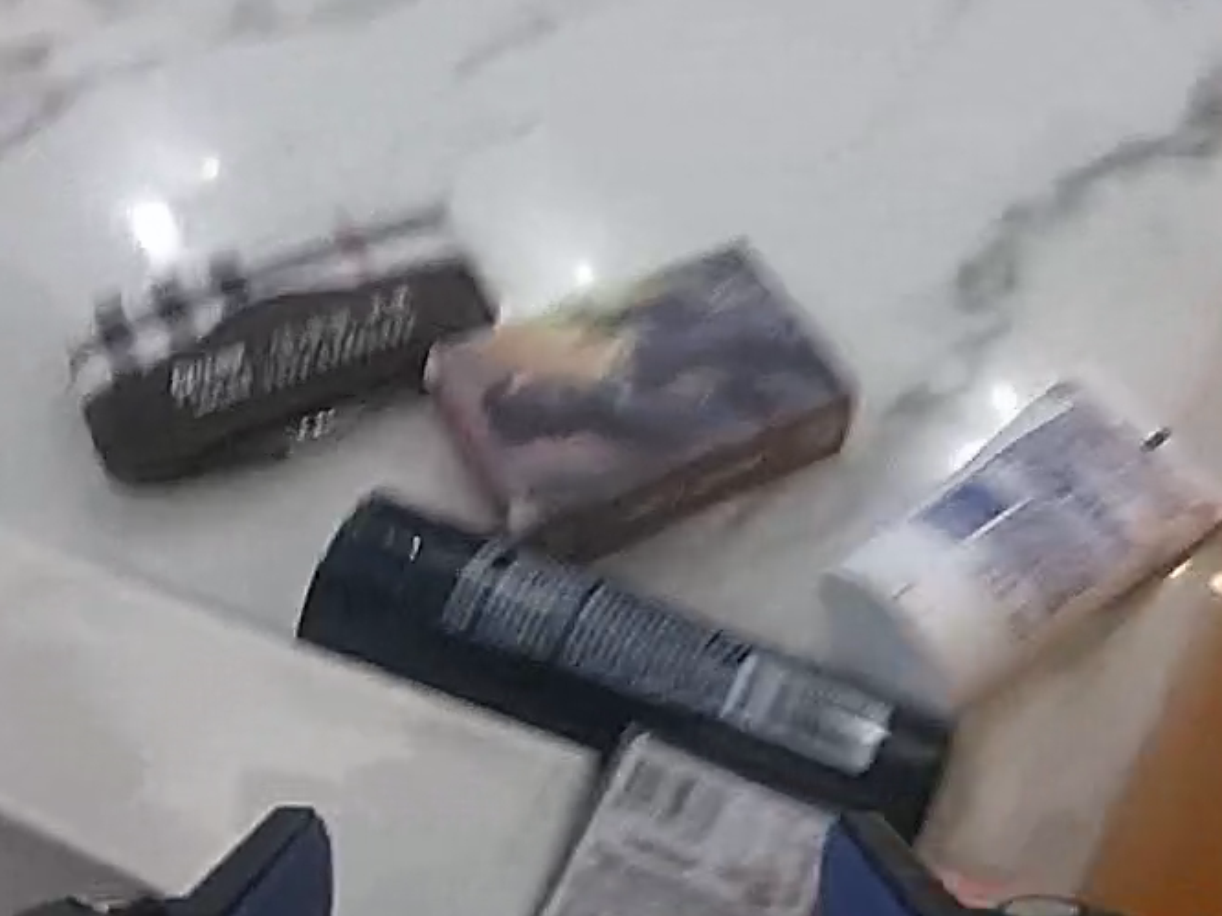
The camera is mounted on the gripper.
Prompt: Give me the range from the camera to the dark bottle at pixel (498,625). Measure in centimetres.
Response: Approximately 27.6 centimetres.

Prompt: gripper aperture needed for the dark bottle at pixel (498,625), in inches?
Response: Approximately 1.3 inches.

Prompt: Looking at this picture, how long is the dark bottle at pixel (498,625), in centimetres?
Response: Approximately 13.3 centimetres.

